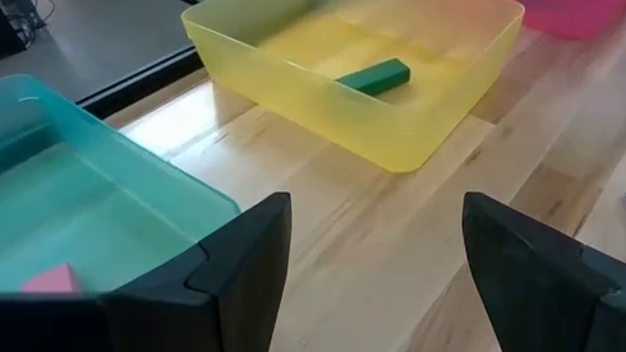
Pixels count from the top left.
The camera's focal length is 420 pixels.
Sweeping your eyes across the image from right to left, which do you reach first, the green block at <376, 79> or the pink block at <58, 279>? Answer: the green block
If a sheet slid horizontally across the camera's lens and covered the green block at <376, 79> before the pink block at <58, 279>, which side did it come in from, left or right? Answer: right
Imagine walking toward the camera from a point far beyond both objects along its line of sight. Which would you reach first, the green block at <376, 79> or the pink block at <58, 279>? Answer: the green block
